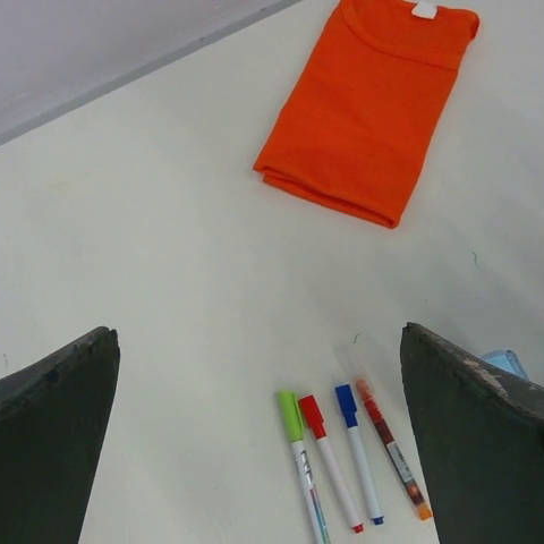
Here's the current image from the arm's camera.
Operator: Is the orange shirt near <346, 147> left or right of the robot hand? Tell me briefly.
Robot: In this image, the orange shirt near <346, 147> sits on the gripper's right.
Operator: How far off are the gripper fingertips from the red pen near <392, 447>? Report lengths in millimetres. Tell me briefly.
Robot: The distance from the fingertips to the red pen near <392, 447> is 275mm.
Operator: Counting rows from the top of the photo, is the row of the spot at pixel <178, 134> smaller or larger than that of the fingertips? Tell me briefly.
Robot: The row number is smaller for the spot at pixel <178, 134>.
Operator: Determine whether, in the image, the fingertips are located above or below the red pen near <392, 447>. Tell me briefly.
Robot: The fingertips appear above the red pen near <392, 447> in the image.
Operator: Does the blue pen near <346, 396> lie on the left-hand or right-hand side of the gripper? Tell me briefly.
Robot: The blue pen near <346, 396> is positioned to the gripper's right.
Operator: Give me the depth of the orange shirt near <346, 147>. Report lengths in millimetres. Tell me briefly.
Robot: In camera coordinates, the orange shirt near <346, 147> has a depth of 487mm.
